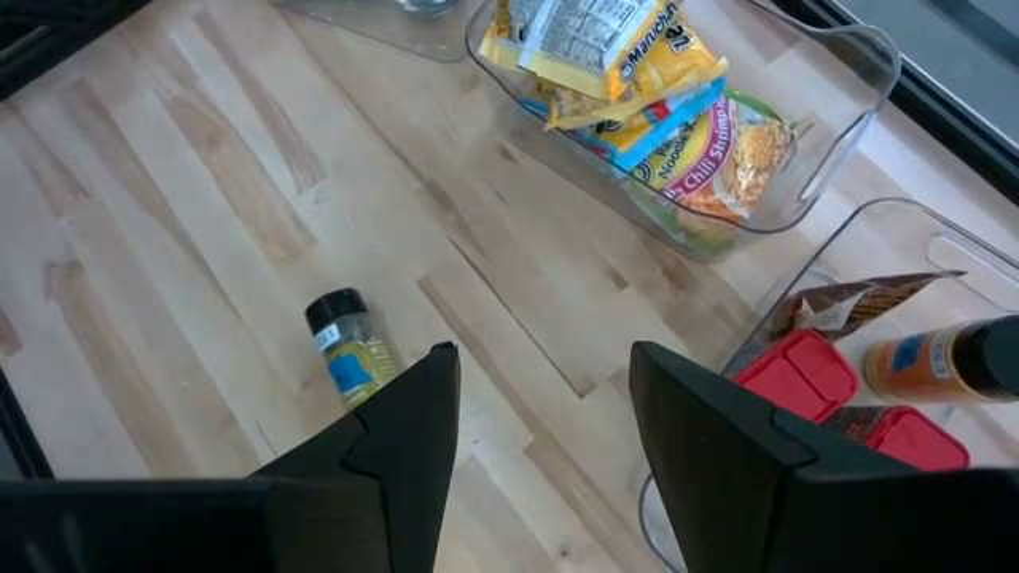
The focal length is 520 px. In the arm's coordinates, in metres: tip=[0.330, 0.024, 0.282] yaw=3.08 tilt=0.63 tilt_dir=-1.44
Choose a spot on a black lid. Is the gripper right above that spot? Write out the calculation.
Black lid: pixel (341, 303)
Spot straight below the gripper: (575, 409)
Gap right in the image ≈ -0.167 m
Gap up in the image ≈ 0.075 m
Image right, in the arm's axes = (cos(yaw), sin(yaw)) = (cos(3.08), sin(3.08)) = (-0.998, 0.062)
Image up, in the arm's axes = (-sin(yaw), cos(yaw)) = (-0.062, -0.998)
Move = gap right × image right + gap up × image up = -0.167 × (-0.998, 0.062) + 0.075 × (-0.062, -0.998) = (0.162, -0.085) m
New position = tip + move = (0.330, 0.024) + (0.162, -0.085) = (0.492, -0.061) m
Distance to move = √(0.162² + (-0.085)²) = 0.183 m
Lined up (within 0.02 m)? 0.183 ≥ 0.02, so no
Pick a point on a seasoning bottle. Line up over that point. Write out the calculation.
Seasoning bottle: pixel (352, 347)
Spot straight below the gripper: (575, 409)
Gap right in the image ≈ -0.155 m
Gap up in the image ≈ 0.042 m
Image right, in the arm's axes = (cos(yaw), sin(yaw)) = (cos(3.08), sin(3.08)) = (-0.998, 0.062)
Image up, in the arm's axes = (-sin(yaw), cos(yaw)) = (-0.062, -0.998)
Move = gap right × image right + gap up × image up = -0.155 × (-0.998, 0.062) + 0.042 × (-0.062, -0.998) = (0.152, -0.052) m
New position = tip + move = (0.330, 0.024) + (0.152, -0.052) = (0.482, -0.028) m
Distance to move = √(0.152² + (-0.052)²) = 0.161 m
Lined up to begin with (within 0.02 m)? 0.161 ≥ 0.02, so no
